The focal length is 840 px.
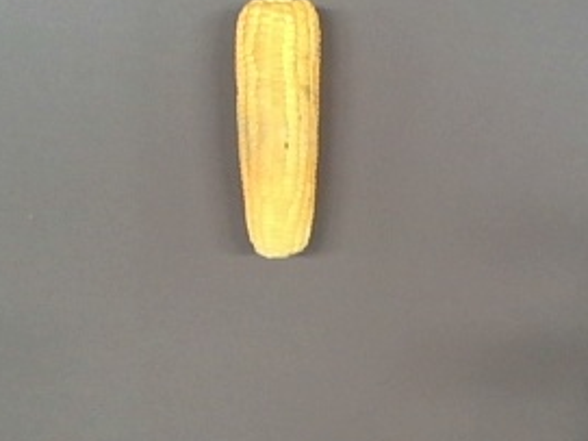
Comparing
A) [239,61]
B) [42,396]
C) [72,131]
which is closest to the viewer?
[239,61]

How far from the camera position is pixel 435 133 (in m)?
0.54

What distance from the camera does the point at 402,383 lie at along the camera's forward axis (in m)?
0.57

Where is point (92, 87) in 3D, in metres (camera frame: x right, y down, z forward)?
(-0.127, -0.083, 0.539)

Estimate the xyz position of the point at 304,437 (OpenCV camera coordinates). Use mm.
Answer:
(8, 152, 586)

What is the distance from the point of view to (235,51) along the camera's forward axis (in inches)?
20.90

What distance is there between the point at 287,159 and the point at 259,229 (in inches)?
1.88

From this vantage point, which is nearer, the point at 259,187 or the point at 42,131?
the point at 259,187

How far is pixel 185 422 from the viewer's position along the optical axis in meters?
0.59

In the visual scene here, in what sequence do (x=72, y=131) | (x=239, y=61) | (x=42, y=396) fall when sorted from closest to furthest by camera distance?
(x=239, y=61) → (x=72, y=131) → (x=42, y=396)

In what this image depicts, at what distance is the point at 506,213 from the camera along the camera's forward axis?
21.50 inches

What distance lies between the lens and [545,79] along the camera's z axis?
526mm

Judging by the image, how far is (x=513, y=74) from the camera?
52.6cm

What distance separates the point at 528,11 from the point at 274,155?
0.597ft

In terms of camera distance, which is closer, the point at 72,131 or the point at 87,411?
the point at 72,131

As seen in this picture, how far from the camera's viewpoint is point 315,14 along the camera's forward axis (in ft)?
1.63

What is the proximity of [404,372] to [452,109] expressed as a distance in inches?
7.12

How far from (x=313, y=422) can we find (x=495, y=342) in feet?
0.45

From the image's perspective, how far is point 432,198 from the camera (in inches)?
21.49

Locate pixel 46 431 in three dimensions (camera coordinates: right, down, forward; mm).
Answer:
(-173, 148, 592)

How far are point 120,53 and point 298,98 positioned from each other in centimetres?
12.3

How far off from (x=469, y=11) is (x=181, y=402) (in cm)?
32.3

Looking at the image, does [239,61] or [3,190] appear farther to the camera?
[3,190]
